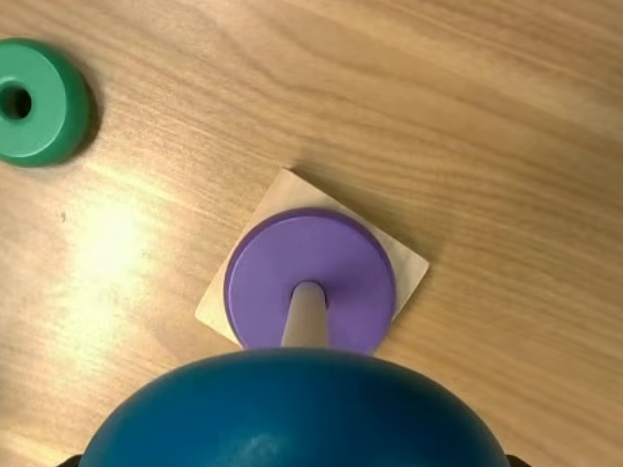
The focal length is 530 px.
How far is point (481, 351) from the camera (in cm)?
27.3
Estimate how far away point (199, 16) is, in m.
0.25
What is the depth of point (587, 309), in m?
0.27
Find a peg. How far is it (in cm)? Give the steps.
Pixel: (306, 316)
Endpoints: (287, 315), (327, 315)
Apparent size = 327 − 287 = 40 px
Physical size ≈ 1.4 cm
Distance = focal length × physical size / apparent size = 530 × 1.4 / 40 = 18.6 cm
